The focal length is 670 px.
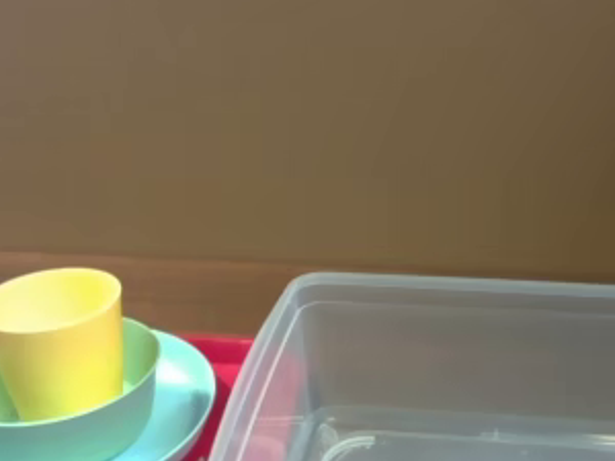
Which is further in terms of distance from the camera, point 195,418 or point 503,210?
point 503,210

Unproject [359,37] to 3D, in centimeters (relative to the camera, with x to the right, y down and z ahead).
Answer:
(4.3, -15.5, 55.0)

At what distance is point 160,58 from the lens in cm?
58.4

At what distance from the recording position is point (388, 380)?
1.239 ft

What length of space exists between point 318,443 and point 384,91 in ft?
1.01

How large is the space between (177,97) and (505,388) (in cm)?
37.8

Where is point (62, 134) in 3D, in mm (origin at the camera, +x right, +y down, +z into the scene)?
(-221, -86, 625)

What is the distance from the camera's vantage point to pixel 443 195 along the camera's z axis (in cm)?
58.6

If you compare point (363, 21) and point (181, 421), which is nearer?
point (181, 421)

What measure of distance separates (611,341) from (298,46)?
0.35 metres

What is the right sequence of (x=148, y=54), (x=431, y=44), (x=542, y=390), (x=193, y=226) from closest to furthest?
(x=542, y=390), (x=431, y=44), (x=148, y=54), (x=193, y=226)

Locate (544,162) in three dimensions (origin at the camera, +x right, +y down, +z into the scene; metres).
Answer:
(0.202, -0.057, 0.560)

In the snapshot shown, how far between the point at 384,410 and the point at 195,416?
0.11 meters

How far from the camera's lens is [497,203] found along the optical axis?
58.0cm

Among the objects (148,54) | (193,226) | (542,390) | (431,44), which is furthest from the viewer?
(193,226)

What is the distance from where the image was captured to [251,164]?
0.60 meters

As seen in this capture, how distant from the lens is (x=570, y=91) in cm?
53.6

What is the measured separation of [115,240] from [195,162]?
119 millimetres

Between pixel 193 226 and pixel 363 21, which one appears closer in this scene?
pixel 363 21

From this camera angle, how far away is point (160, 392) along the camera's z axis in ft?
1.33

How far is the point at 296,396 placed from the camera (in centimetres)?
35.3

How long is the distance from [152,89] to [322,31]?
0.516ft

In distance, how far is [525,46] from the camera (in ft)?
1.74
